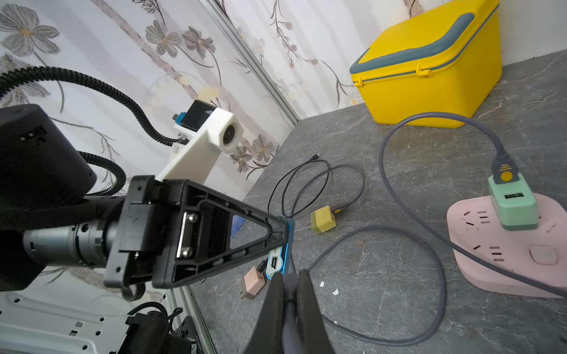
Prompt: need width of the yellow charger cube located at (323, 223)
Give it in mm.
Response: ~48 millimetres.

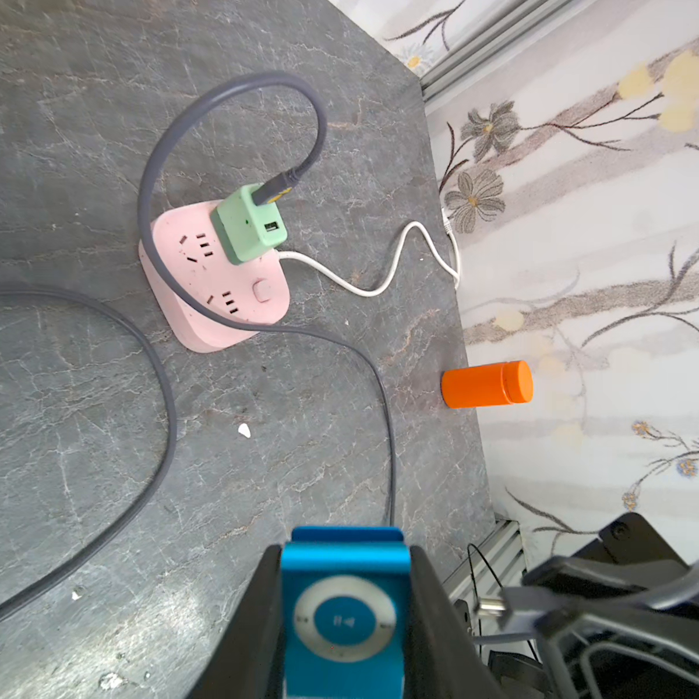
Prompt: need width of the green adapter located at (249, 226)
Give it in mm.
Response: ~48 millimetres.

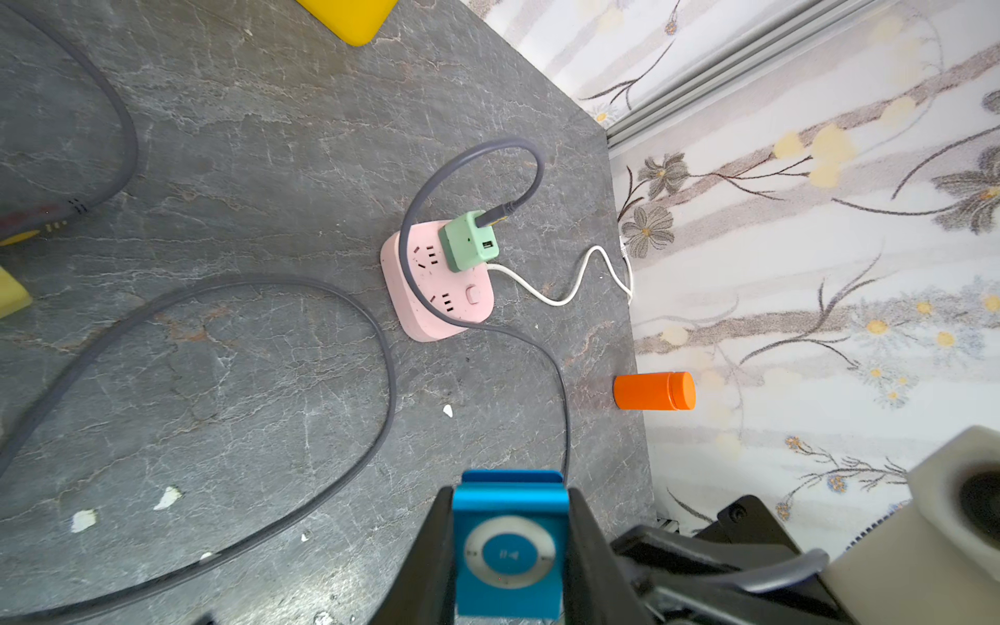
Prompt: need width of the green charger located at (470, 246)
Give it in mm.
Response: ~48 millimetres.

